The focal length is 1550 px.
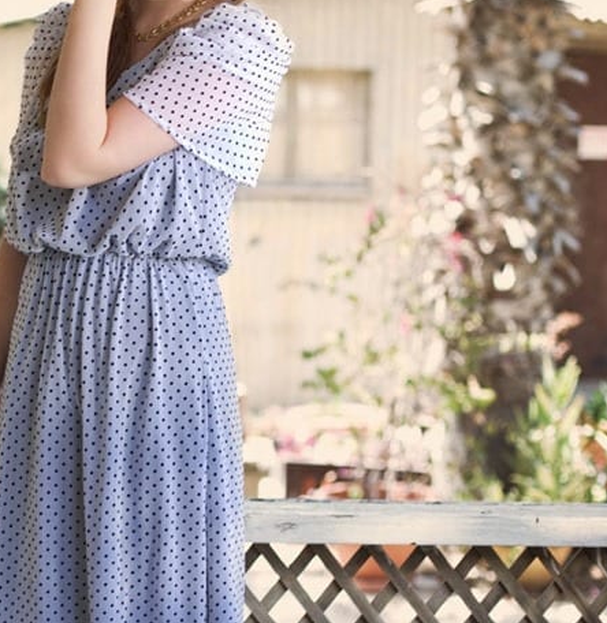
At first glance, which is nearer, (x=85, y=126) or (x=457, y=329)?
(x=85, y=126)

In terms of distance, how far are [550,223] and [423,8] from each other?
3.23 feet

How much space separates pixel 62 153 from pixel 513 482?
14.6 ft

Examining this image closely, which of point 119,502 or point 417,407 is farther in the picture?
point 417,407

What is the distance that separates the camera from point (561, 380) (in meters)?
5.88

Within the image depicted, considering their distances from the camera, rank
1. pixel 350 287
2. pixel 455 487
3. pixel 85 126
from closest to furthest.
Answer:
pixel 85 126
pixel 455 487
pixel 350 287

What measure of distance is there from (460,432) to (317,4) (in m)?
4.40

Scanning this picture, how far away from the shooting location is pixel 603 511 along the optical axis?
2.53 meters

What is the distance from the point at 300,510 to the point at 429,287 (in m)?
3.88

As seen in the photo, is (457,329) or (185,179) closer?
(185,179)

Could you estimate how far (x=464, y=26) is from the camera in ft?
20.0

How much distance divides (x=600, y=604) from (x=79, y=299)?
113 centimetres

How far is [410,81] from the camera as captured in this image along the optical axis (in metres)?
9.89

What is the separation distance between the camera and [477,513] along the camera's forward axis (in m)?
2.49

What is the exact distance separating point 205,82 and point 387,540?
85 cm

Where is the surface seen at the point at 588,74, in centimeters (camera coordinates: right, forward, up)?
(191, 1038, 159)

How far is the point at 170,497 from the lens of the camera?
2.02m

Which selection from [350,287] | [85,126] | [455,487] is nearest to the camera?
[85,126]

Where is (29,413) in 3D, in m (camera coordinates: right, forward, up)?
(-0.36, 2.06, -0.14)

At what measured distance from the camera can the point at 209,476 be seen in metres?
2.05

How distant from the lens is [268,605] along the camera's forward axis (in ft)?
8.65

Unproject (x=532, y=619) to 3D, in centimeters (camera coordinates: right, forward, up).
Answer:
(38, 259, -51)

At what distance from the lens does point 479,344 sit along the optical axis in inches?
238
